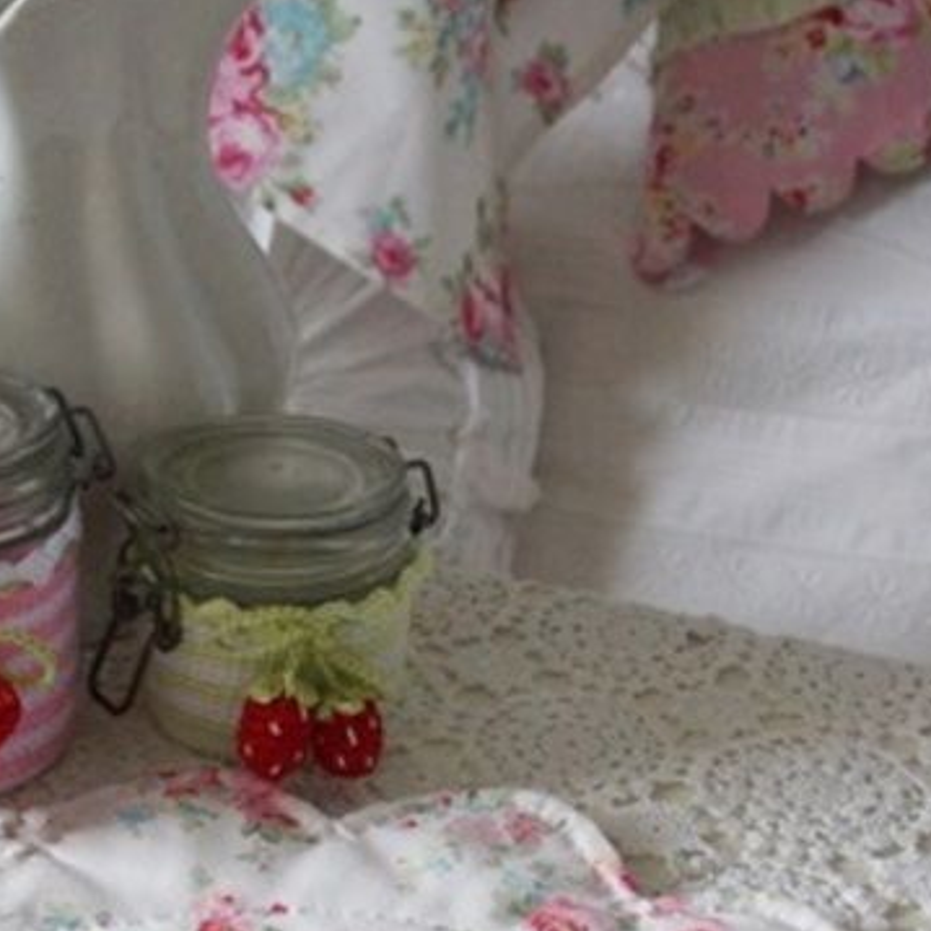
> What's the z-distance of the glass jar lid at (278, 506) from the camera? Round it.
103 cm
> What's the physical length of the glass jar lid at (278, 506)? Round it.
8 cm
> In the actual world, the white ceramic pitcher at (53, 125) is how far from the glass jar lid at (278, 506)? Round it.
12 cm
